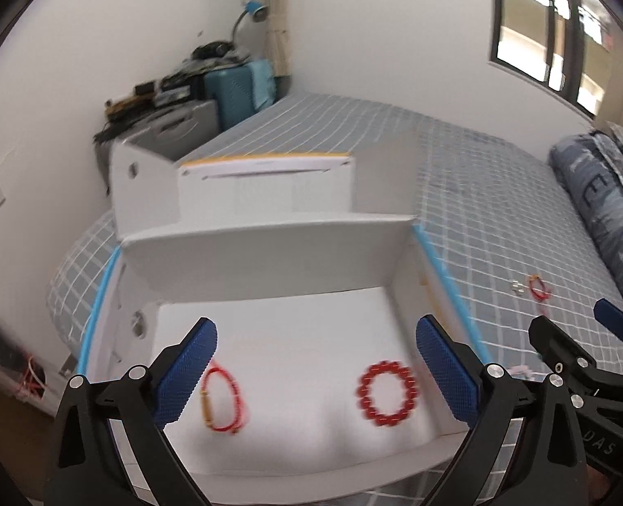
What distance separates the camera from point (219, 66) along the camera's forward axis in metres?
0.780

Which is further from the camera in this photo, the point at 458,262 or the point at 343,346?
the point at 458,262

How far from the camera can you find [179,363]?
0.242 feet

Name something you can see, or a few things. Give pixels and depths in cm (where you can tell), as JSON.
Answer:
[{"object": "open white cardboard box", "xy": [268, 249], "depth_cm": 26.5}, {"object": "gold bead", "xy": [207, 408], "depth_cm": 21.7}, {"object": "red bead bracelet", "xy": [389, 393]}]

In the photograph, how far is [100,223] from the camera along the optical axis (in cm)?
41.0

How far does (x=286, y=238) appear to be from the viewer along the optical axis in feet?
0.844

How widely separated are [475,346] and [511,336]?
208 mm

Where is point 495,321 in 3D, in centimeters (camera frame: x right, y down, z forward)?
(28.0, 10.5, 29.9)

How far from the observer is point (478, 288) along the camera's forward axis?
0.348m

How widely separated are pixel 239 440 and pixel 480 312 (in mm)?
364

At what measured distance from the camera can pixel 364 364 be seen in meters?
0.266

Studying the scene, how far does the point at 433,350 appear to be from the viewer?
3.42 inches

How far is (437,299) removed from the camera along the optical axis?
0.733 feet

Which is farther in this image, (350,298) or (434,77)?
(434,77)

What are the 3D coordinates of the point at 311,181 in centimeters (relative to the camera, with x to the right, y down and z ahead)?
(0.0, -13.5, 46.5)

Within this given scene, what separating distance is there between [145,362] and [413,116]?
48.46 inches

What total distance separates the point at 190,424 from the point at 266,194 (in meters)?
0.392

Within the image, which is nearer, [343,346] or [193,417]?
[193,417]
